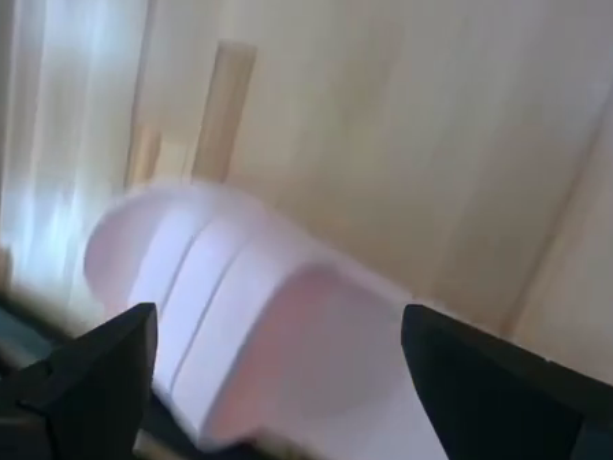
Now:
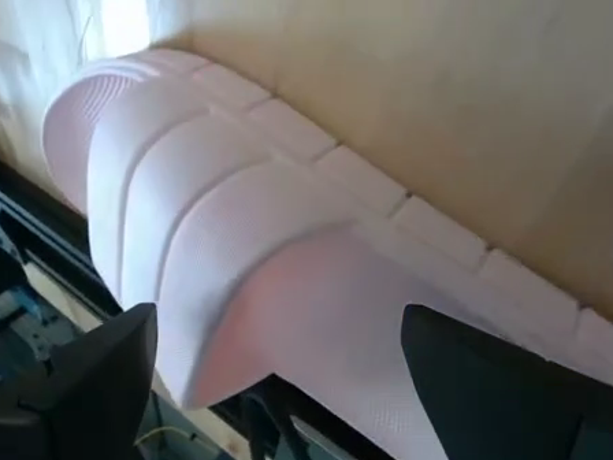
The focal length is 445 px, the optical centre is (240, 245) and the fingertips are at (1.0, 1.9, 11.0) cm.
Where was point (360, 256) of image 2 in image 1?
[342, 293]
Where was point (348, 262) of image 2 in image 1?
[334, 299]
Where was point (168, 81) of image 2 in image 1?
[217, 191]
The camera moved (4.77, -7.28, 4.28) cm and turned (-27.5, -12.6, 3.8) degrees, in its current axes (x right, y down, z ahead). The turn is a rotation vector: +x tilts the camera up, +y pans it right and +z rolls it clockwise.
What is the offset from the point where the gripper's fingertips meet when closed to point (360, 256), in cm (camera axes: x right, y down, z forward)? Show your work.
Match in image 1: (342, 293)
Lens distortion: small
Corrected for the turn = (342, 293) rotated by (27.5, 12.6, -3.8) degrees = (462, 53)
Shift in y = 53 - 256 = -203 px
Pixels from centre = 53 - 245 = -192 px
Depth = (focal length · move down - pixels from centre · move ahead) / shift = (445 · (-7.28) - (-192) · 4.28) / (-203) = (-3239.6 - (-821.76)) / (-203) = -2417.84 / (-203) = 11.9 cm
Right of the camera = (x - centre x) · depth / focal length = (360 - 240) · 11.9 / 445 = 3.2 cm
Down from the camera = (y - centre y) · depth / focal length = (256 - 245) · 11.9 / 445 = 0.3 cm
Offset = (right, down, depth) - fingertips = (3.2, 0.3, 11.9) - (1.0, 1.9, 11.0) = (2.2, -1.6, 0.9) cm
Would the fingertips close on that exact spot? maybe
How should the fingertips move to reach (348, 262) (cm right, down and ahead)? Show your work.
Match in image 1: (334, 299)
Lens distortion: small
Corrected for the turn = (334, 299) rotated by (27.5, 12.6, -3.8) degrees = (451, 61)
Shift in y = 61 - 262 = -201 px
Pixels from centre = 61 - 245 = -184 px
Depth = (focal length · move down - pixels from centre · move ahead) / shift = (445 · (-7.28) - (-184) · 4.28) / (-201) = (-3239.6 - (-787.52)) / (-201) = -2452.08 / (-201) = 12.2 cm
Right of the camera = (x - centre x) · depth / focal length = (348 - 240) · 12.2 / 445 = 3.0 cm
Down from the camera = (y - centre y) · depth / focal length = (262 - 245) · 12.2 / 445 = 0.5 cm
Offset = (right, down, depth) - fingertips = (3.0, 0.5, 12.2) - (1.0, 1.9, 11.0) = (2.0, -1.4, 1.2) cm
Would the fingertips close on that exact spot? no
